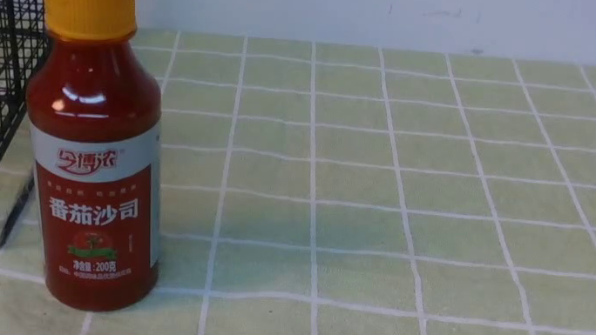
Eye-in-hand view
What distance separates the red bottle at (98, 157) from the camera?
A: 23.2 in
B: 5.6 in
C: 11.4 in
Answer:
C
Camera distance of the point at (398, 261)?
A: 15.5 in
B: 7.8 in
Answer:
A
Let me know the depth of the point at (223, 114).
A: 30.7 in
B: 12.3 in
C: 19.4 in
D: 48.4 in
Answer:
C
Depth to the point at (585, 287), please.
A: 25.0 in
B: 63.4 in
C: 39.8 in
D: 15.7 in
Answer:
D
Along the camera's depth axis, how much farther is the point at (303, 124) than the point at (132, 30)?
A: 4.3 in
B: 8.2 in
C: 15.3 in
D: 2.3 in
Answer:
B
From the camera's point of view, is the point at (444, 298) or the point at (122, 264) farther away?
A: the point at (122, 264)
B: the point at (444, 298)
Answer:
B
